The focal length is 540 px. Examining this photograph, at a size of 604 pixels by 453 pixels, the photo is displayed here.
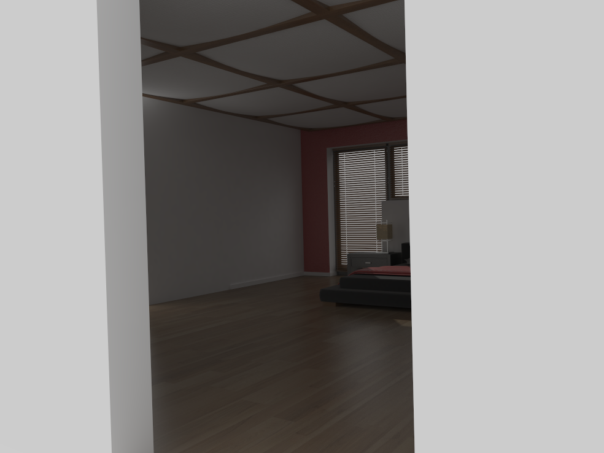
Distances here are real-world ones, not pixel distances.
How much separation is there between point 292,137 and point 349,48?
15.0 feet

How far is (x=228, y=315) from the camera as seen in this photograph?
18.4 ft

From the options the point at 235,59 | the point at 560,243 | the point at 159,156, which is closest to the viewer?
the point at 560,243

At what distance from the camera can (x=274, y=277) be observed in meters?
8.44

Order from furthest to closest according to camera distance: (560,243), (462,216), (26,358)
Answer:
1. (26,358)
2. (462,216)
3. (560,243)

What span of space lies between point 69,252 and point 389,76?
3998 mm

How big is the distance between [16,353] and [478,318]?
6.63 feet

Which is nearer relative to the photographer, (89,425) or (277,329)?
(89,425)

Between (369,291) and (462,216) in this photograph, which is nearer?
(462,216)

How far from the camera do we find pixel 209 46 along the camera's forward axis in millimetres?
4310

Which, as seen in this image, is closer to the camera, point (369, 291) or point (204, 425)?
point (204, 425)

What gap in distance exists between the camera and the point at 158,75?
5051mm

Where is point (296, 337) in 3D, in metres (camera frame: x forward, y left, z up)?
(4.51, 0.05, -0.92)

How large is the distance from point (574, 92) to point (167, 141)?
5.99m

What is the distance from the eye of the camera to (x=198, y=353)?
403 centimetres

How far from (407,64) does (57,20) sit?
1513 millimetres

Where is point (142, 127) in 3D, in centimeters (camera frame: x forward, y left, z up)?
(217, 64, 40)

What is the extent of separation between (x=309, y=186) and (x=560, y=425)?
26.2ft

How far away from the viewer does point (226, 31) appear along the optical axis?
12.9ft

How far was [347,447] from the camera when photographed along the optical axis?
2350 millimetres

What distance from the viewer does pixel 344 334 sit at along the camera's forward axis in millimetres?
4574

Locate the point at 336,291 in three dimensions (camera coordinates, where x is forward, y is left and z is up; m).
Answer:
(5.93, -0.37, -0.70)

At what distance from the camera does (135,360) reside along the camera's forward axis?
2.13m
